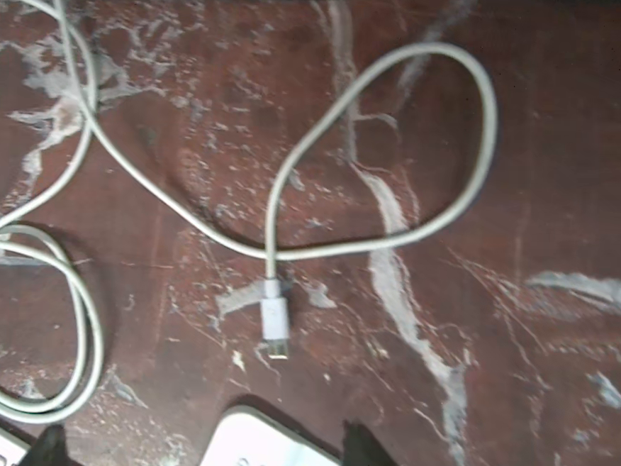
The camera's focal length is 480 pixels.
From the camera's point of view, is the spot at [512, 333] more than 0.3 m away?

nope

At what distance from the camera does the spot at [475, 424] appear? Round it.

0.21 m

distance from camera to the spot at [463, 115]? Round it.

0.21 m

